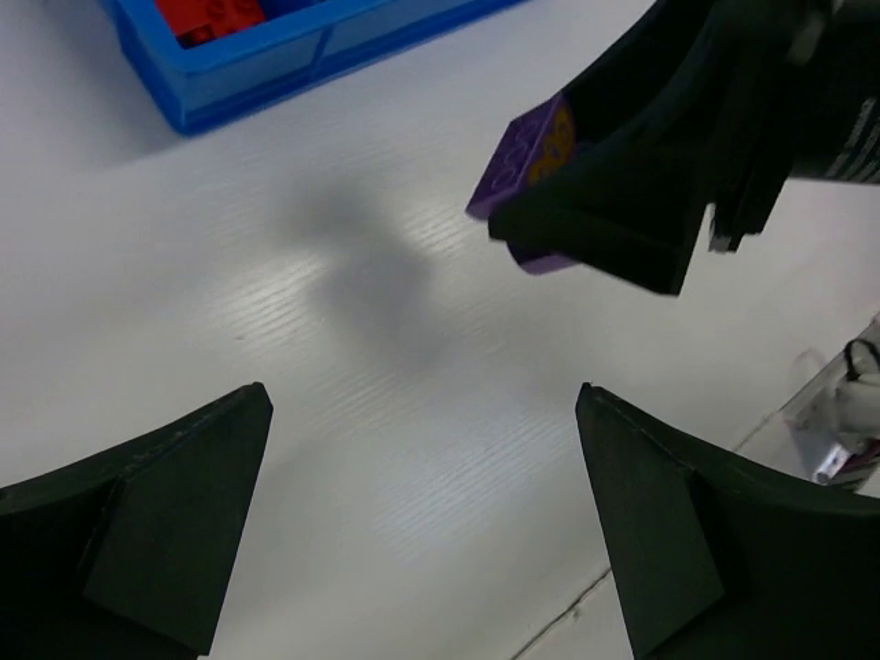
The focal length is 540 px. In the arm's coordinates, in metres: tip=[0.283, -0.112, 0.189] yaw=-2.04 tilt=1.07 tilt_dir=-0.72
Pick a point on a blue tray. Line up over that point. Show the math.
Blue tray: at (202, 85)
Where the gripper would land: (301, 404)
Gap right in the image ≈ -0.063 m
Gap up in the image ≈ 0.155 m
Image right, in the arm's axes = (cos(yaw), sin(yaw)) = (cos(-2.04), sin(-2.04)) = (-0.452, -0.892)
Image up, in the arm's axes = (-sin(yaw), cos(yaw)) = (0.892, -0.452)
Move = gap right × image right + gap up × image up = -0.063 × (-0.452, -0.892) + 0.155 × (0.892, -0.452) = (0.167, -0.014) m
New position = tip + move = (0.283, -0.112) + (0.167, -0.014) = (0.450, -0.126) m
Length of the move = √(0.167² + (-0.014)²) = 0.168 m
Already lined up (within 0.02 m)? 0.168 ≥ 0.02, so no
